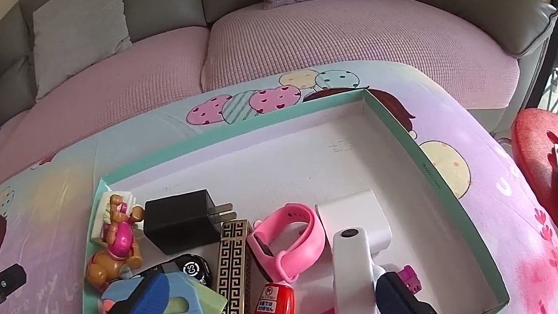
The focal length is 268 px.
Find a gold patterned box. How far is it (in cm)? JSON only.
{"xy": [232, 275], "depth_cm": 17.3}
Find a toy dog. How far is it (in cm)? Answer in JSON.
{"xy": [115, 242], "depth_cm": 17.2}
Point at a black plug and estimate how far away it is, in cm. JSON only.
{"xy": [182, 220], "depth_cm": 17.9}
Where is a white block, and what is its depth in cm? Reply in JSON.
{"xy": [357, 216], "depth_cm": 16.7}
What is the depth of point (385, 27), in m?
0.431
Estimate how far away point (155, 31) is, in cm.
71.0
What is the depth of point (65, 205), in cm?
27.3
